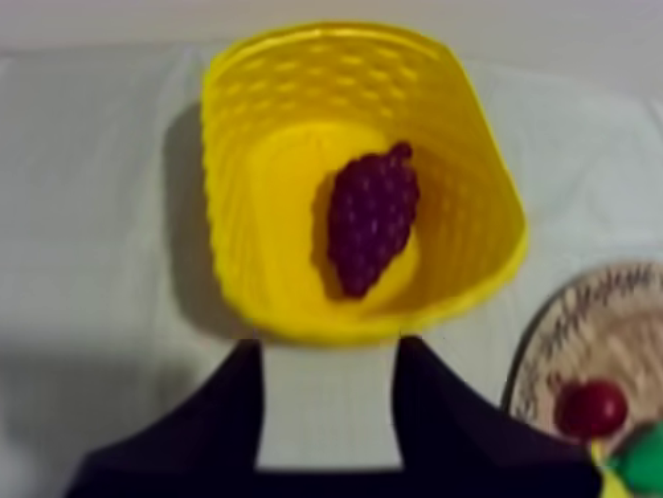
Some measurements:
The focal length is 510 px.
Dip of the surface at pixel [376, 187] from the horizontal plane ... 11°
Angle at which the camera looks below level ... 66°
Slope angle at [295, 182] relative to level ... 0°
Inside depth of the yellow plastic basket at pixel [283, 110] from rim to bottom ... 11.2 cm
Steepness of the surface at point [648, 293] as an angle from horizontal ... 8°
